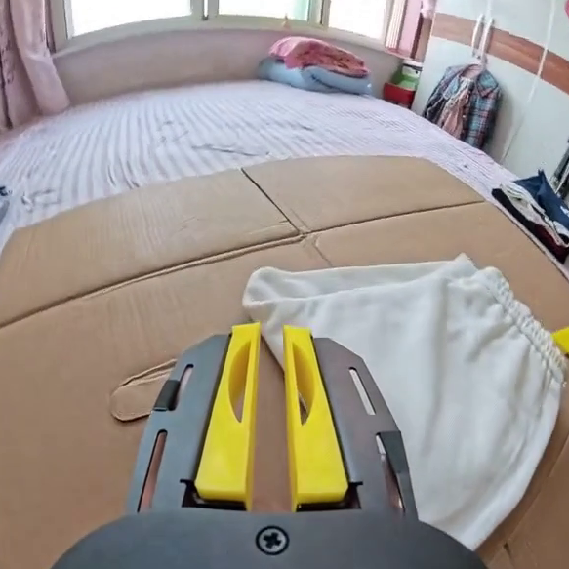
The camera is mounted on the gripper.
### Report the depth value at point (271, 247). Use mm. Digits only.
454

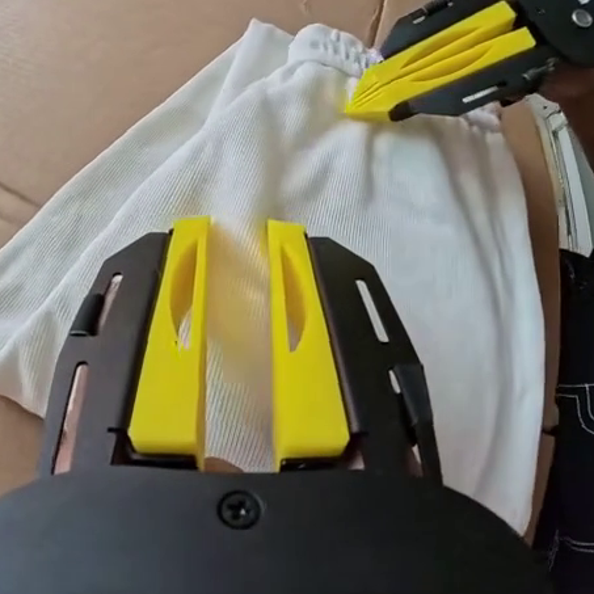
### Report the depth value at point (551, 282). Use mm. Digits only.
405

